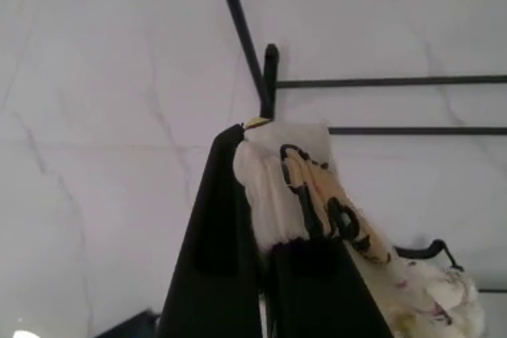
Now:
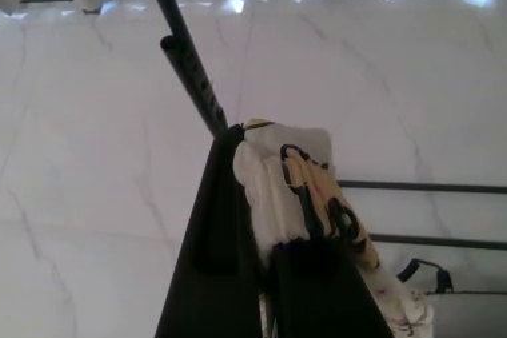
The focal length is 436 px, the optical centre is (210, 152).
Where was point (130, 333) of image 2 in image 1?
[139, 237]
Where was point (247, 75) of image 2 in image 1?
out of view
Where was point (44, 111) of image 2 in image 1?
[48, 37]
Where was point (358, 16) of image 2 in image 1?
out of view
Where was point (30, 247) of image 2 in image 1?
[36, 164]
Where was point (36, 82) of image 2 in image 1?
[39, 10]
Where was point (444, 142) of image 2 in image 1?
[456, 39]
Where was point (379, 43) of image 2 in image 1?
out of view
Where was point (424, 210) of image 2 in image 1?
[437, 103]
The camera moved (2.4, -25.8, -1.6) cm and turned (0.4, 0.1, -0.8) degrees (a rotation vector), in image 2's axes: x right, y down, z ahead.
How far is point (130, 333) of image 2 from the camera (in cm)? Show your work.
Match in image 1: (139, 237)
Lens distortion: small
With the camera's turn undone = (139, 237) rotated by (-0.4, -0.1, 0.8) degrees = (137, 239)
Shift in y = 239 - 333 = -94 px
Pixels from centre = 239 - 152 = 87 px
Depth = (focal length * move down - pixels from centre * move ahead) / shift = (436 * (-25.8) - 87 * (-1.6)) / (-94) = (-11248.8 - (-139.2)) / (-94) = -11109.6 / (-94) = 118.2 cm
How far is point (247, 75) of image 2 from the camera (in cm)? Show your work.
Match in image 1: out of view, so can't triangulate
Depth ≈ 141.3 cm
